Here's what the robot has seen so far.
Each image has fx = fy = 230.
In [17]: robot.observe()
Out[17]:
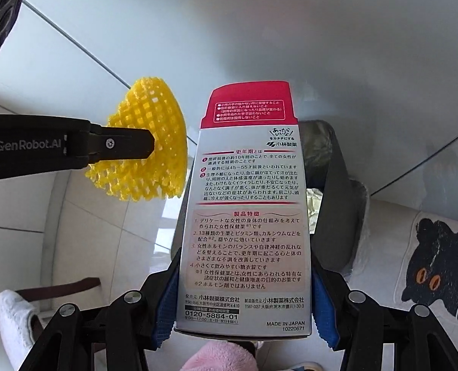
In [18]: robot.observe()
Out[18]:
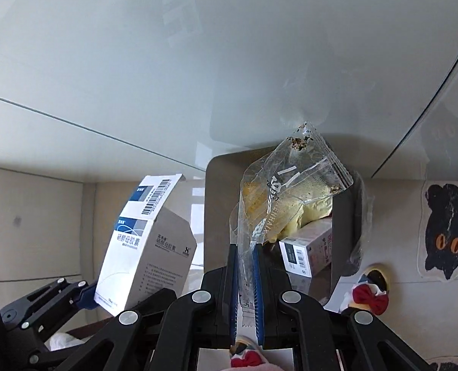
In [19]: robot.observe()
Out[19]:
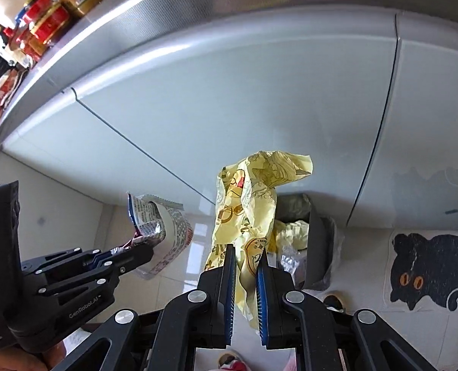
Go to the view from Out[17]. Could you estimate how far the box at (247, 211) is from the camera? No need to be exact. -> Roughly 103 mm
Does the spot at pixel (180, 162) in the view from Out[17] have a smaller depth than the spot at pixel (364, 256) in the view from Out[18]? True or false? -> True
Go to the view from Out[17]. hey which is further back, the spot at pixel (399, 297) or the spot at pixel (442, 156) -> The spot at pixel (399, 297)
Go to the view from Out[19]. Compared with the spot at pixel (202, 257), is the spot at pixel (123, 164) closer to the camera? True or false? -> True
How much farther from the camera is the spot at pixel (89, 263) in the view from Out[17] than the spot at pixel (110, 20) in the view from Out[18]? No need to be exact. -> 693 mm
